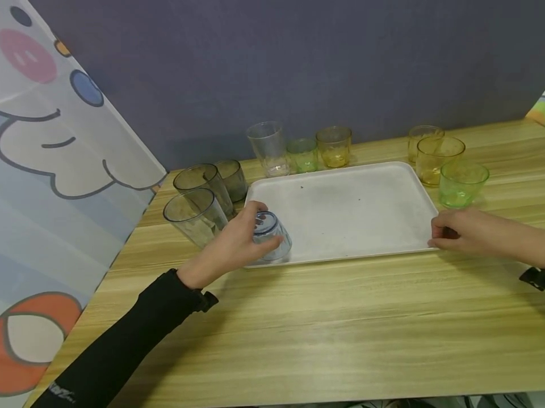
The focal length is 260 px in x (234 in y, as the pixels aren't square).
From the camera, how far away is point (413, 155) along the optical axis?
55.0 centimetres

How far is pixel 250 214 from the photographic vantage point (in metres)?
0.402

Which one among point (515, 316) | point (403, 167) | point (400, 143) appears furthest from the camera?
point (400, 143)

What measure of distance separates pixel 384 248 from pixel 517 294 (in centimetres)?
18.5

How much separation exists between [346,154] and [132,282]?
0.525 meters

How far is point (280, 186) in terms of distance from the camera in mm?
611

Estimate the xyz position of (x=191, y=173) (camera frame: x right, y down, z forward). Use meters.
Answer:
(-0.159, -0.069, 0.540)

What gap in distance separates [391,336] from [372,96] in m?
0.539

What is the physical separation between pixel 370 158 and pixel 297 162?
0.608ft

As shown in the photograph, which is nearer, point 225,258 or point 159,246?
point 225,258

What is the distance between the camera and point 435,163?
480 mm

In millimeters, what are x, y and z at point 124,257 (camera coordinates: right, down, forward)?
(-299, 121, 566)

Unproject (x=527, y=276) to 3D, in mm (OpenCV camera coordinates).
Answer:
(333, 106, 296)

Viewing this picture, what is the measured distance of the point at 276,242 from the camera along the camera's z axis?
40.6cm

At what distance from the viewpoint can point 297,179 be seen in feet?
2.004

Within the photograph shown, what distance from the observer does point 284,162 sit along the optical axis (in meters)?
0.622

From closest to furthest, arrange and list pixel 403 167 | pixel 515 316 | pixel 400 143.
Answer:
pixel 515 316 < pixel 403 167 < pixel 400 143

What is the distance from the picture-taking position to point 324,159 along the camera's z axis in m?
0.619

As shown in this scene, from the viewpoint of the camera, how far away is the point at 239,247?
0.374 m

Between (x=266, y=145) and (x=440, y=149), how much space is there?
37.9 centimetres

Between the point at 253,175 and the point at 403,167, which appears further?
the point at 253,175

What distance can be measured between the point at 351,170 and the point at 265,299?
0.366 m
